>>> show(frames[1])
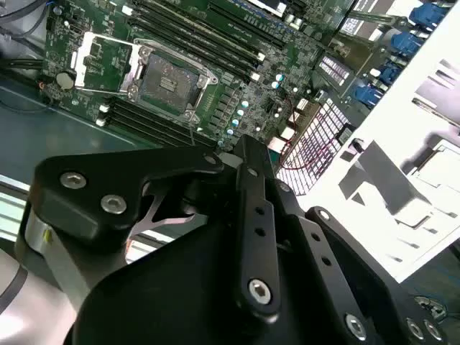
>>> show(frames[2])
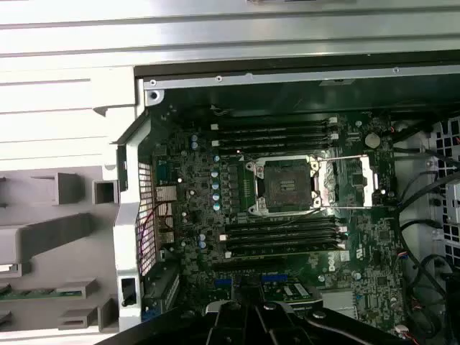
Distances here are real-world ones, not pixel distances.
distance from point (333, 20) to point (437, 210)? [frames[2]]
29.6 cm.
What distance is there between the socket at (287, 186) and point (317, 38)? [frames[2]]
21.0 cm.
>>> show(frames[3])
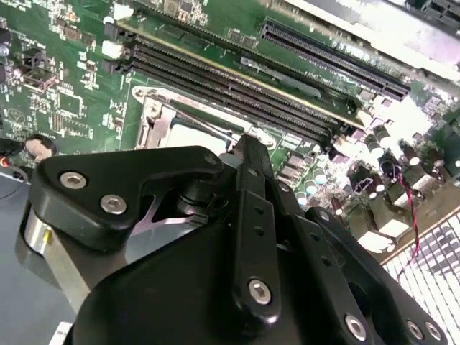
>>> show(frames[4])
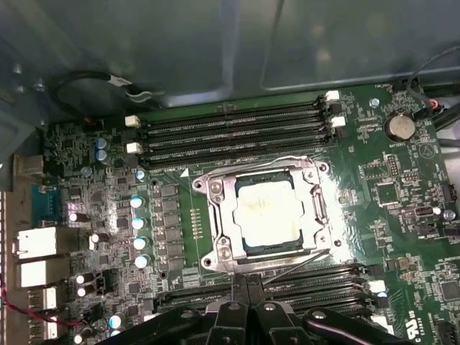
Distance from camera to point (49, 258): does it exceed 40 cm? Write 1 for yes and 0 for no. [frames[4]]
0
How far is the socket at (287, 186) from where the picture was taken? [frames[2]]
36.2 cm.
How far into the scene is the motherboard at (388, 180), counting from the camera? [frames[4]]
21.5 cm.
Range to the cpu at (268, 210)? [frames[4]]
20.1 cm.
